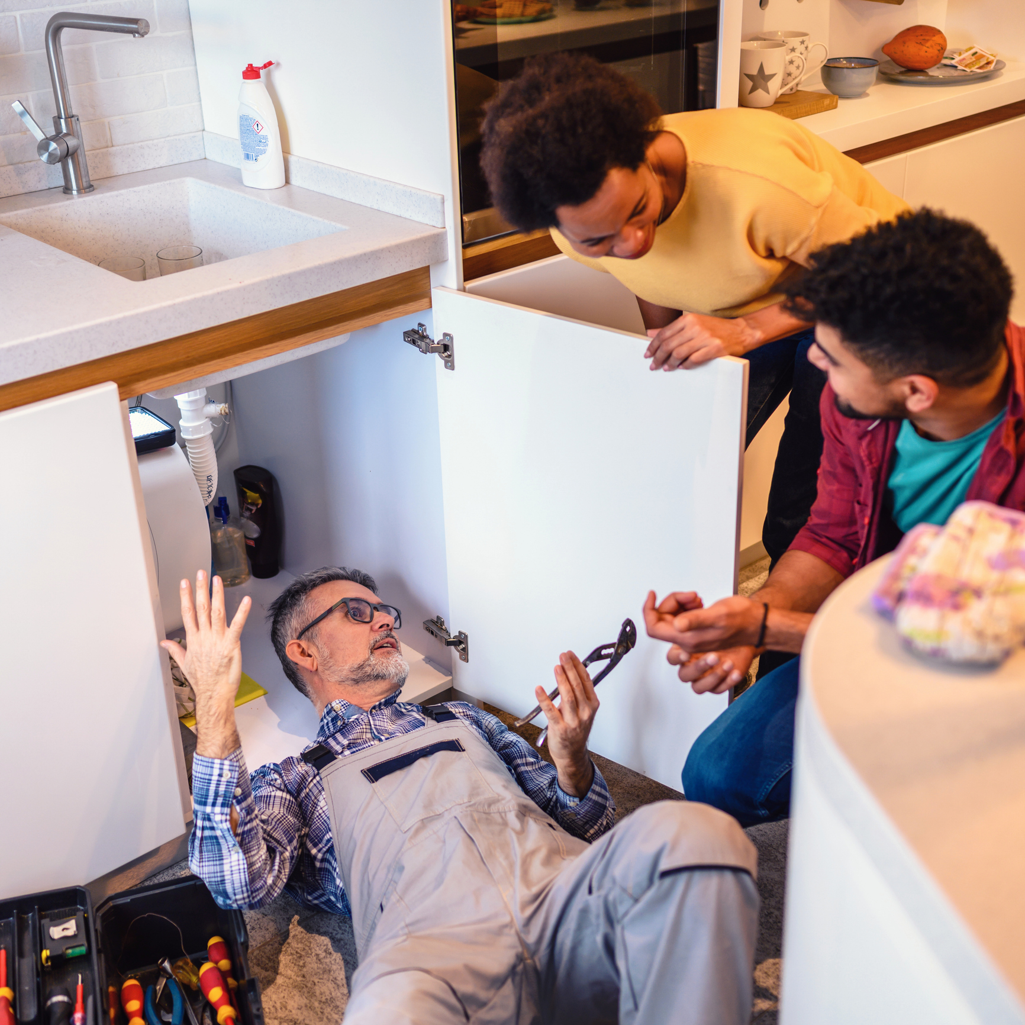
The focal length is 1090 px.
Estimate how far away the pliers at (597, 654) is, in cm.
154.6
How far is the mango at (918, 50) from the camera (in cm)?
255.1
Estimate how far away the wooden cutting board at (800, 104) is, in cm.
222.3
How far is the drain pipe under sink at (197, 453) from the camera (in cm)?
186.3
